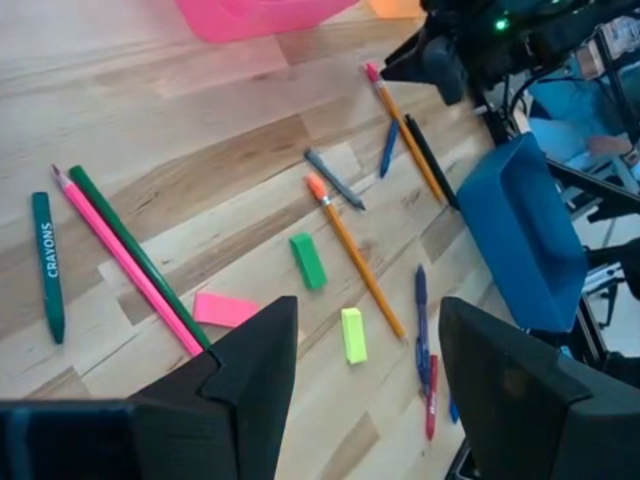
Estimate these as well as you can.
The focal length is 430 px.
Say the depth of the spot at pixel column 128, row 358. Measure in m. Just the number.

0.277

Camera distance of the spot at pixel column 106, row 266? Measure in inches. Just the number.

11.0

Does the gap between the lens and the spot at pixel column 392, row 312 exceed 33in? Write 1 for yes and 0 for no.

0

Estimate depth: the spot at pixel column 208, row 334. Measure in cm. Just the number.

31.5

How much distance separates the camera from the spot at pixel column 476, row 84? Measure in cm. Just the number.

68.5

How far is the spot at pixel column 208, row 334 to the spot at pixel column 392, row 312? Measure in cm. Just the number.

20.4

